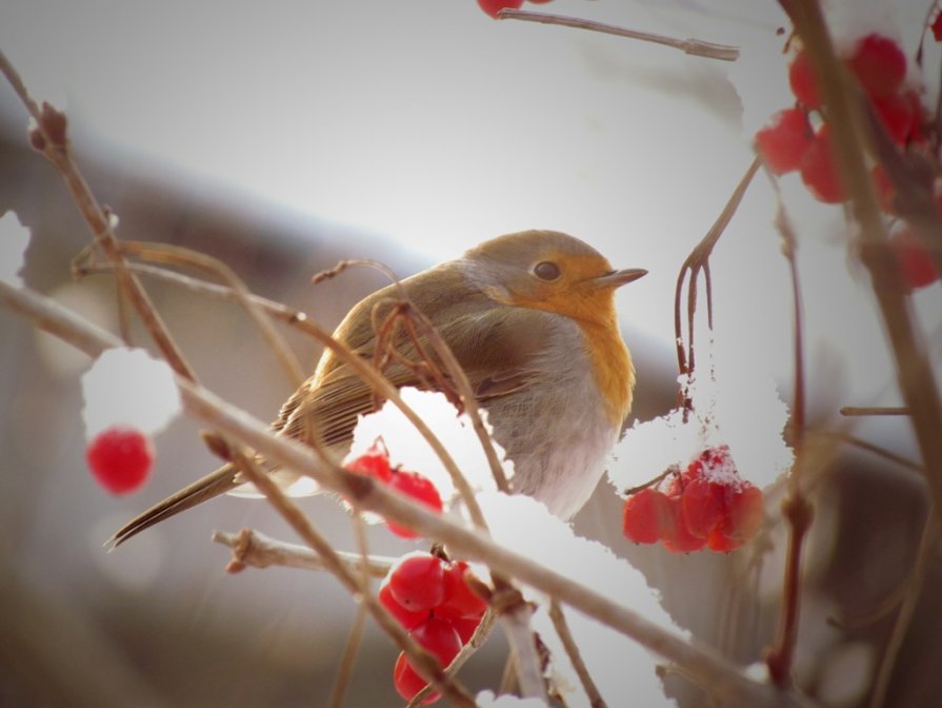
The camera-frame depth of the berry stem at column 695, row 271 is 0.362 m.
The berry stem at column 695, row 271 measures 0.008 m across.
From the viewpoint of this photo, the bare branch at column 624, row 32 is 0.348 m away.
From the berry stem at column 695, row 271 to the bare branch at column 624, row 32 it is 0.060 m.
